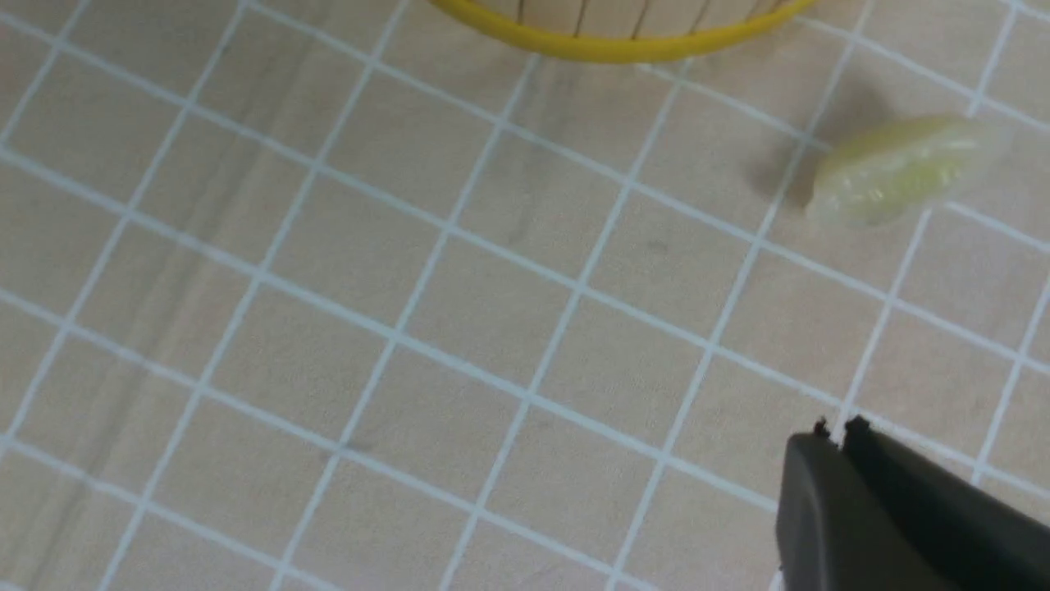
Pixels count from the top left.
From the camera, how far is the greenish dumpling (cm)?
about 24.4 centimeters
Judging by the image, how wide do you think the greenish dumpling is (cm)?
about 3.1 centimeters
